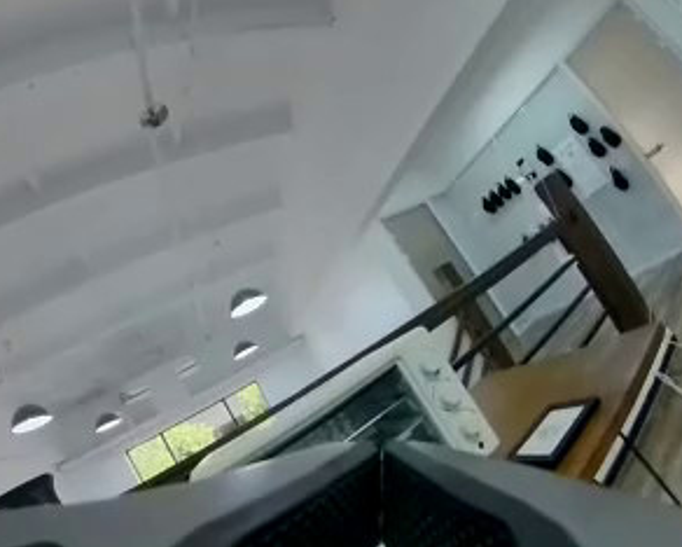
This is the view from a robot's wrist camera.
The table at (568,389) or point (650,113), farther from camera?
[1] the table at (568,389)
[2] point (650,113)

2

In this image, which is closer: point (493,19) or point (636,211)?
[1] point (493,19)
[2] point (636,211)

1

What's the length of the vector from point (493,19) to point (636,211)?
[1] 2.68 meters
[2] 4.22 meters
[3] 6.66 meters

1

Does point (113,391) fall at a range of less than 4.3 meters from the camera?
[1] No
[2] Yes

1

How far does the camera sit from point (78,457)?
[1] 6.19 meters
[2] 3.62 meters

1

